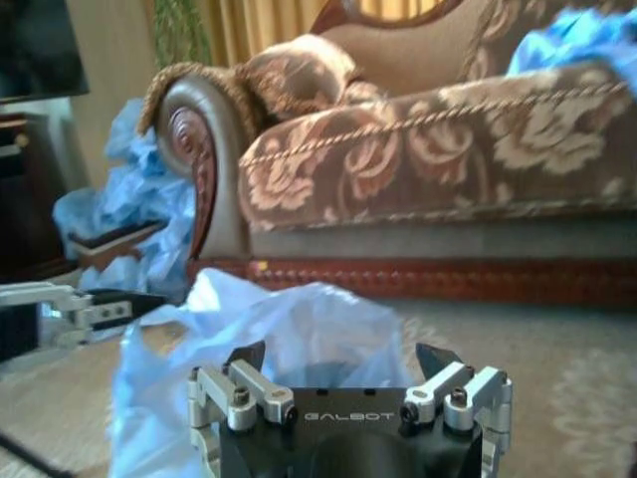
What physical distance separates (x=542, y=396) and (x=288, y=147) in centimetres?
71.6

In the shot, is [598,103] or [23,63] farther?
[23,63]

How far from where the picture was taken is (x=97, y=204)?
1.414 m

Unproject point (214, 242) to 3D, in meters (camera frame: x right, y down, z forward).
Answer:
(-0.349, -0.006, 1.053)

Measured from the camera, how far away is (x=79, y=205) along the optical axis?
1592mm

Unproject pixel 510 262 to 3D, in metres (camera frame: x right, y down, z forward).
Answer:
(0.463, 0.032, 0.790)

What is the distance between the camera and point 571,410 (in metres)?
0.632

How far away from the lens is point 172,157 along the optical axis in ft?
3.269

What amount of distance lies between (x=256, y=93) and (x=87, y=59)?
1602mm

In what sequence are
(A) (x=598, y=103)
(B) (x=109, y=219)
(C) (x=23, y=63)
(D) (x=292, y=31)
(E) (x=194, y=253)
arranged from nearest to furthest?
(A) (x=598, y=103) → (E) (x=194, y=253) → (B) (x=109, y=219) → (C) (x=23, y=63) → (D) (x=292, y=31)

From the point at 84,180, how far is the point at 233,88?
5.339 feet

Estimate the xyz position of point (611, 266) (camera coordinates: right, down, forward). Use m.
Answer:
(0.656, 0.036, 0.726)

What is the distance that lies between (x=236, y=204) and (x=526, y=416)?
827mm

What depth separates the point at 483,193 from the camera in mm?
693

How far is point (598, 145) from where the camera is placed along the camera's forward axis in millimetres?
616

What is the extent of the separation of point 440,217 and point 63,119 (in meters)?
2.195

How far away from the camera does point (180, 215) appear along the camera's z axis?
1.351 m

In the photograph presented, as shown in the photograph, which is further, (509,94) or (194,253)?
(194,253)

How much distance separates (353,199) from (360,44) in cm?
101.6

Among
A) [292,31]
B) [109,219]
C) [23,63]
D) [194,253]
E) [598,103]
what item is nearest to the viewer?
[598,103]

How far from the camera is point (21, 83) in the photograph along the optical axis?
1723 millimetres

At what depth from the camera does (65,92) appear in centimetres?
185.6

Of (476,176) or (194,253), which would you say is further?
(194,253)
